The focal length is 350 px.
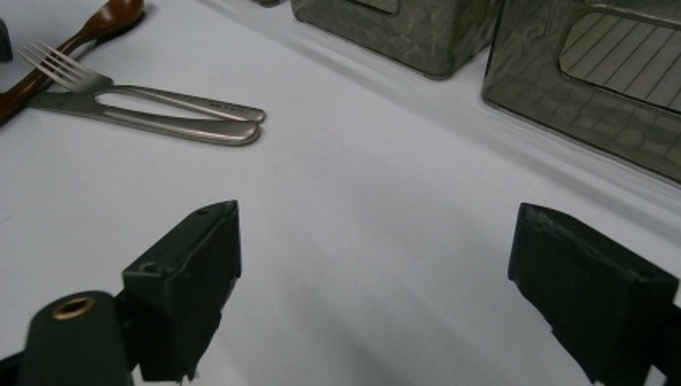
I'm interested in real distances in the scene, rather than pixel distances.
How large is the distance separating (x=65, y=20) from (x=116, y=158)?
24.5 cm

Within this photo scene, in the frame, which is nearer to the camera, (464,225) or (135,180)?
(464,225)

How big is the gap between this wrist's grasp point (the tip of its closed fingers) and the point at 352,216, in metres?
0.046

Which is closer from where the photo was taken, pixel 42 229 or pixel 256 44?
pixel 42 229

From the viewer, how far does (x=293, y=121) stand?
0.672ft

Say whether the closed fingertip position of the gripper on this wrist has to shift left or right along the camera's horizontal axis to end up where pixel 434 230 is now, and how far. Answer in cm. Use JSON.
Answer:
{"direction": "right", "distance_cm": 3.1}

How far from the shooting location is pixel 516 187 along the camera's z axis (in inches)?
6.11

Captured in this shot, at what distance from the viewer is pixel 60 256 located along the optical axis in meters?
0.166

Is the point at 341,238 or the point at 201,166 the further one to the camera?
the point at 201,166

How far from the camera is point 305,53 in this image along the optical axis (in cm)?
24.8

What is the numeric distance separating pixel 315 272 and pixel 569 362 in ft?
0.303

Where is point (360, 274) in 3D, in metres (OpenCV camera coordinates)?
(0.008, 0.033, 0.140)

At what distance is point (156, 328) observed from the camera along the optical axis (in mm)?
62

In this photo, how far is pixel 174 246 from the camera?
69 mm

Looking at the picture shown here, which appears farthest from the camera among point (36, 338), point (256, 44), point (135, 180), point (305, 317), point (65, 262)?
point (256, 44)

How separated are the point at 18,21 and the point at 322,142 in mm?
374

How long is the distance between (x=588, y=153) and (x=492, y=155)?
4.3 cm

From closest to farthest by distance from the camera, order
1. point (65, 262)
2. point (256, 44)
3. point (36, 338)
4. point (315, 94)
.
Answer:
1. point (36, 338)
2. point (65, 262)
3. point (315, 94)
4. point (256, 44)

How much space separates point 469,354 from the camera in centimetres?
11.7

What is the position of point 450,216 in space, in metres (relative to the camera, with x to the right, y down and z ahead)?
(0.048, 0.010, 0.151)

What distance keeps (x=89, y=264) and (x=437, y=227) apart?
0.159 metres

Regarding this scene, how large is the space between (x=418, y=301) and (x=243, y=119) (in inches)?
5.72

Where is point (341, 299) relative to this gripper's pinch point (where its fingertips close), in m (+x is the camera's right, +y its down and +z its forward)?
(-0.008, 0.035, 0.022)

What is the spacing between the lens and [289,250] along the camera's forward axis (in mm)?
152

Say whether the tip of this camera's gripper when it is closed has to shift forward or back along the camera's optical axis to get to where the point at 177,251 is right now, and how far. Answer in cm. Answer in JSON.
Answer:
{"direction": "back", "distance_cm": 4.5}

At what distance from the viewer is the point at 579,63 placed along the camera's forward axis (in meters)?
0.208

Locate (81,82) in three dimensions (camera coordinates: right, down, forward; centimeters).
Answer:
(-19.3, -8.2, 25.7)
